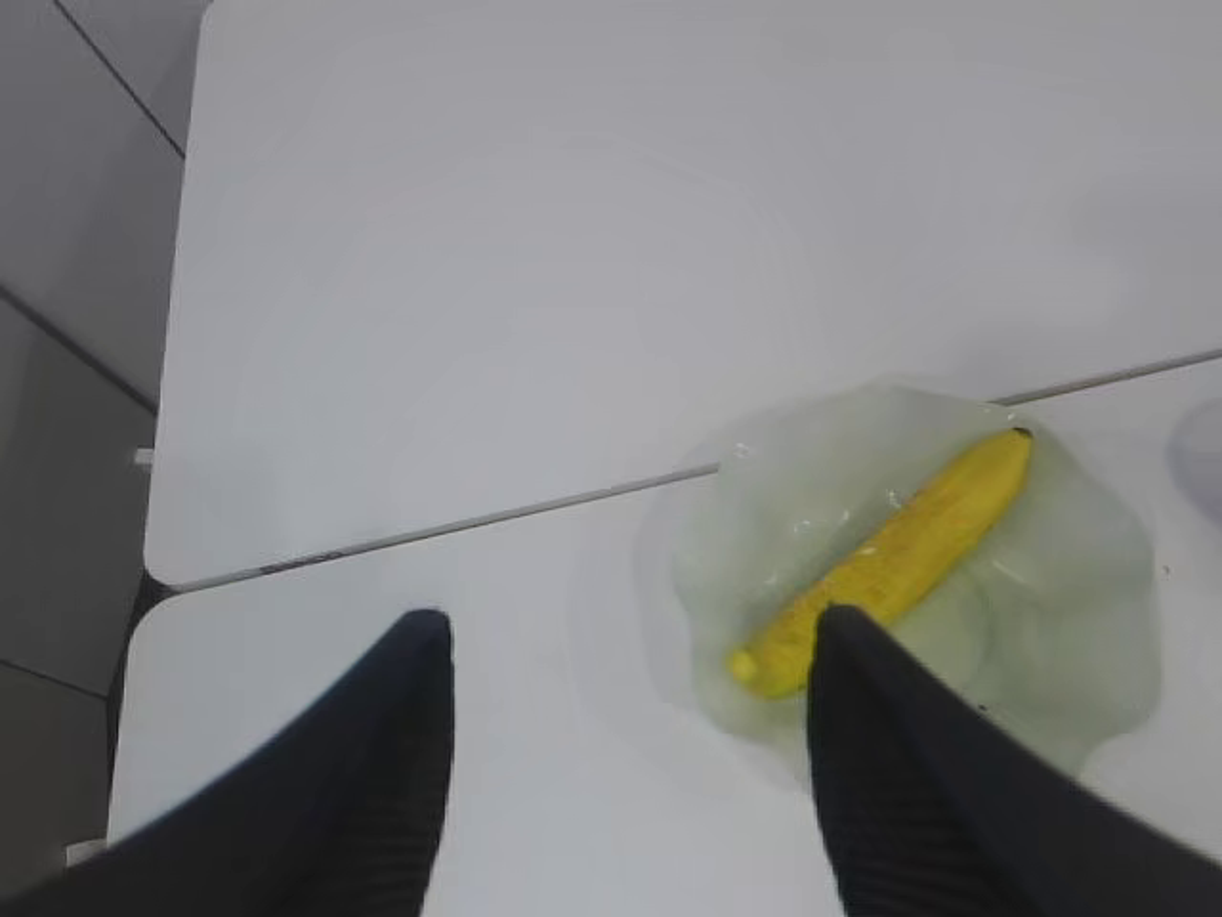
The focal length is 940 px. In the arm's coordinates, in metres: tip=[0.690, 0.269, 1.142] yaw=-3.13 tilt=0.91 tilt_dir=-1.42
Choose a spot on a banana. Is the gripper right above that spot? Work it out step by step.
Banana: at (919, 545)
Going straight down, the gripper lands at: (756, 910)
Offset right in the image ≈ 0.093 m
Offset up in the image ≈ 0.156 m
Image right, in the arm's axes = (cos(yaw), sin(yaw)) = (cos(-3.13), sin(-3.13)) = (-1.000, -0.012)
Image up, in the arm's axes = (-sin(yaw), cos(yaw)) = (0.012, -1.000)
Move = offset right × image right + offset up × image up = 0.093 × (-1.000, -0.012) + 0.156 × (0.012, -1.000) = (-0.091, -0.157) m
Goal = tip + move = (0.690, 0.269) + (-0.091, -0.157) = (0.599, 0.112) m
Length of the move = √((-0.091)² + (-0.157)²) = 0.181 m
Lined up (within 0.02 m)? 0.181 ≥ 0.02, so no
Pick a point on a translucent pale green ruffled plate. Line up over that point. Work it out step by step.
Translucent pale green ruffled plate: at (1041, 631)
Going straight down, the gripper lands at: (756, 910)
Offset right in the image ≈ 0.147 m
Offset up in the image ≈ 0.121 m
Image right, in the arm's axes = (cos(yaw), sin(yaw)) = (cos(-3.13), sin(-3.13)) = (-1.000, -0.012)
Image up, in the arm's axes = (-sin(yaw), cos(yaw)) = (0.012, -1.000)
Move = offset right × image right + offset up × image up = 0.147 × (-1.000, -0.012) + 0.121 × (0.012, -1.000) = (-0.146, -0.123) m
Goal = tip + move = (0.690, 0.269) + (-0.146, -0.123) = (0.544, 0.146) m
Length of the move = √((-0.146)² + (-0.123)²) = 0.191 m
Already lined up (within 0.02 m)? 0.191 ≥ 0.02, so no
